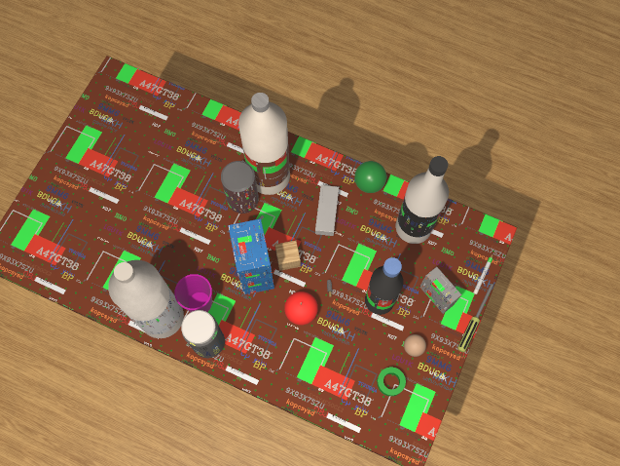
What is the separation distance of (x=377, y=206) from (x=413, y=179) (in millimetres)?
204

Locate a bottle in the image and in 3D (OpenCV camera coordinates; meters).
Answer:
(384,287), at (0.133, 0.096, 1.270)

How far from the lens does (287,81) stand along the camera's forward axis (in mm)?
2456

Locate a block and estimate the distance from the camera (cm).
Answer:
(287, 255), 141.7 cm

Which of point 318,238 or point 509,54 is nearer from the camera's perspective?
point 318,238

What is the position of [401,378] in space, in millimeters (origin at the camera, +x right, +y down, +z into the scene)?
(175, 278, 1360)

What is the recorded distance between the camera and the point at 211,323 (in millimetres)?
1268

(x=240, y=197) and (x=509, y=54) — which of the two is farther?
(x=509, y=54)

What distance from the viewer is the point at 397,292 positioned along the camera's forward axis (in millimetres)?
1293

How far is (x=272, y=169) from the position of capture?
139.3cm

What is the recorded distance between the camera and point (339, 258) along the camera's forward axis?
1.461 meters

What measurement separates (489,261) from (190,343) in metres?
0.620

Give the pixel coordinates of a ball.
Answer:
(415, 345)

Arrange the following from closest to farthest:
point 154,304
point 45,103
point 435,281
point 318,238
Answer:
point 154,304
point 435,281
point 318,238
point 45,103

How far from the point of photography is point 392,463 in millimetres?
2034

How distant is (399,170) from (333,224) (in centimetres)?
93.8

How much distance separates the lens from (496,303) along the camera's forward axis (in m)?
2.194

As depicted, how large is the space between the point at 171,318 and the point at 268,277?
19.4 centimetres

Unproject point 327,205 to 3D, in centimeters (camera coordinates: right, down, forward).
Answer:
(3.6, -5.7, 147.4)

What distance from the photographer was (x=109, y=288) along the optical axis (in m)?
1.192
